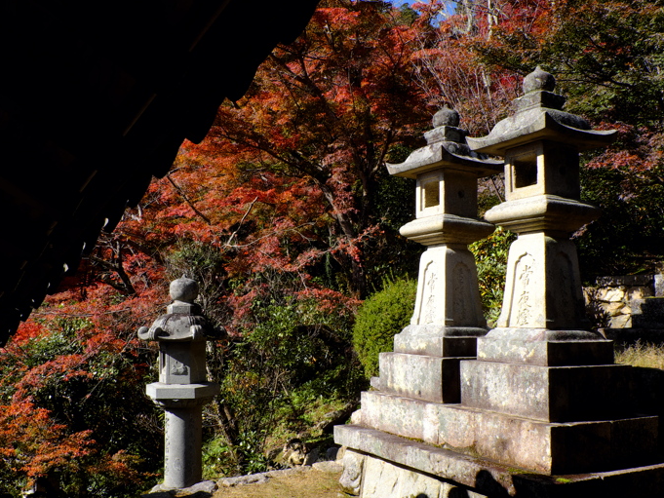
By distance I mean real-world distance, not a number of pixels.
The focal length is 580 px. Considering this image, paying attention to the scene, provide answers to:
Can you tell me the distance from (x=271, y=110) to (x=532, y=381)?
690 centimetres

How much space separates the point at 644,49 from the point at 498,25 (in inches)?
102

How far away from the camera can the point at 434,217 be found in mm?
4398

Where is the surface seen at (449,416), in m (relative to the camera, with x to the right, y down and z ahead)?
(0.75, 1.07, 3.70)

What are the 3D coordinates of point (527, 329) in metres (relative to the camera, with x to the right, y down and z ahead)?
(1.18, 0.49, 3.54)

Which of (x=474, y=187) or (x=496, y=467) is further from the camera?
(x=474, y=187)

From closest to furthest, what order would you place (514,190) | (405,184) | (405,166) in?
(514,190) < (405,166) < (405,184)

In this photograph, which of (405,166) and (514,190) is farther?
(405,166)

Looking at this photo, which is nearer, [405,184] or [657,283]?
[657,283]

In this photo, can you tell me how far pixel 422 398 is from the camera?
409 cm

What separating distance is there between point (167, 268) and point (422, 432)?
650cm

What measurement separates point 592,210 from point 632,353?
1.90m

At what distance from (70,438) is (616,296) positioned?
7941 millimetres

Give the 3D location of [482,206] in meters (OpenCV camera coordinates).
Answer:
(2.57, -0.73, 10.06)

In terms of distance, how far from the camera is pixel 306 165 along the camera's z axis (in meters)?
9.51

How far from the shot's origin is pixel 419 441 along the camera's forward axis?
389 centimetres

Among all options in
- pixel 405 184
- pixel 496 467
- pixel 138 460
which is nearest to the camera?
pixel 496 467

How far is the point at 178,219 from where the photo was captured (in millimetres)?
10119

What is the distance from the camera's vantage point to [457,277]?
4.39 m

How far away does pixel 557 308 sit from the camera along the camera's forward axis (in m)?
3.56

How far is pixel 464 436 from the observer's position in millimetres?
3583

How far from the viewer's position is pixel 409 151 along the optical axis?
10.5 metres

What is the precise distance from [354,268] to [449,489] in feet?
20.4
